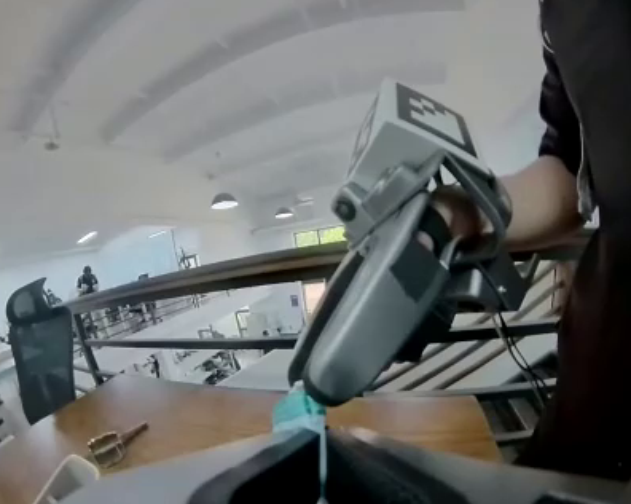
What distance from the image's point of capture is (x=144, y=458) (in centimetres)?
24.7

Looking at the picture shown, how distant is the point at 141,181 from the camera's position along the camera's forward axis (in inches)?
160.09

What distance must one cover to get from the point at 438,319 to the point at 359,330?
97 millimetres

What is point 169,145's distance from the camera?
4.164 m

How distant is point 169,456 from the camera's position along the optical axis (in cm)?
25.6

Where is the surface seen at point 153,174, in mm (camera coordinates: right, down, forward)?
(-3151, -1660, 4313)

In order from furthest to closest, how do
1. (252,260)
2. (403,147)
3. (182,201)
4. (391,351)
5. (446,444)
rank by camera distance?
(182,201) → (252,260) → (446,444) → (403,147) → (391,351)

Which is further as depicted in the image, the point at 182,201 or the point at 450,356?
the point at 182,201

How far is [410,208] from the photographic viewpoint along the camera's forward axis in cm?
11.0

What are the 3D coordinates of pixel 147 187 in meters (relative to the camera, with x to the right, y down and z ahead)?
(-3.218, -1.388, 4.204)

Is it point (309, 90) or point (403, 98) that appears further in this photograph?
point (309, 90)

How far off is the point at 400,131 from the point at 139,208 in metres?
5.233

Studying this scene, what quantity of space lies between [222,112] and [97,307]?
3.976 meters

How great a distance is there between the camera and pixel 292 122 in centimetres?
430.4

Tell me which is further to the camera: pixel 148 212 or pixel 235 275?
pixel 148 212

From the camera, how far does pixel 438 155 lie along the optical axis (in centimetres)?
11.3

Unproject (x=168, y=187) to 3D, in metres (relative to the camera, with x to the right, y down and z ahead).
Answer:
(-3.019, -1.452, 4.636)

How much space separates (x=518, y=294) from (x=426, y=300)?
91 millimetres

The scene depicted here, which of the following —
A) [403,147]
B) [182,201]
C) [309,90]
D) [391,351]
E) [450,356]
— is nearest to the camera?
[391,351]

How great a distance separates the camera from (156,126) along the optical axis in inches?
142.31

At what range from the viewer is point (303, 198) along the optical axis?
261.79 inches

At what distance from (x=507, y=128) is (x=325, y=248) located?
489.6cm

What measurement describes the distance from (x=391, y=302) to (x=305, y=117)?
478.5 cm
